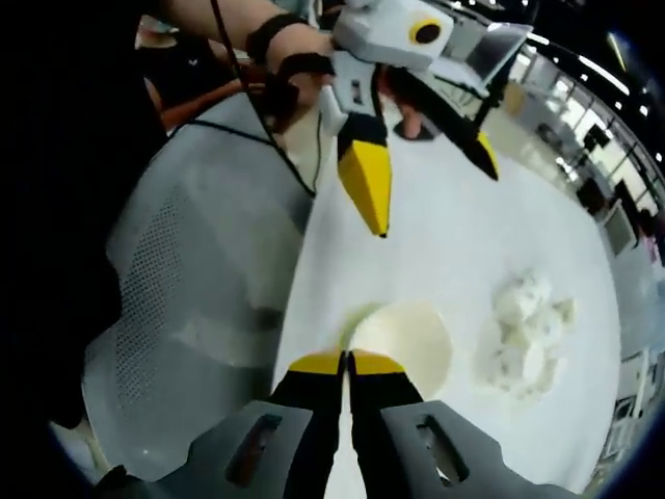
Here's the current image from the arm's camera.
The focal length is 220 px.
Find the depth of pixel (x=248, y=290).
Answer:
The depth is 22.9 centimeters.
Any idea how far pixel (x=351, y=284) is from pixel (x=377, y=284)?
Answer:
~3.1 centimeters
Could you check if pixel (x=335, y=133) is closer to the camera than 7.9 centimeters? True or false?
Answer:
False
